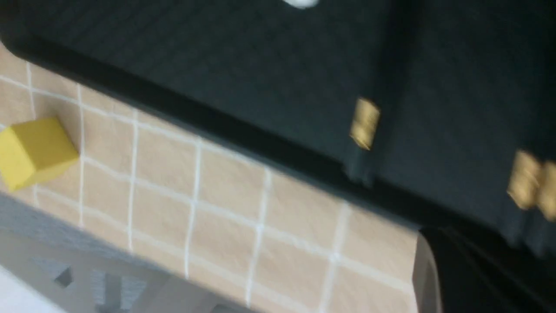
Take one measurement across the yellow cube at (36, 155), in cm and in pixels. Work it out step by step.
Physical size ≈ 4.2 cm
Edge pixels: (25, 121), (44, 181)
Size in pixels = √((44 - 25)² + (181 - 121)²) = 63 px
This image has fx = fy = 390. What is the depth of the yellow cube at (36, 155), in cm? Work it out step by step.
Distance = focal length × physical size / size in pixels = 390 × 4.2 / 63 = 26.0 cm
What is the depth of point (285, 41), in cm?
19.4
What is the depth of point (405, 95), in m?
0.179
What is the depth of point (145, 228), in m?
0.268
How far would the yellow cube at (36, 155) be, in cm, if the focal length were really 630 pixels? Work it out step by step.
Distance = focal length × physical size / size in pixels = 630 × 4.2 / 63 = 42.0 cm
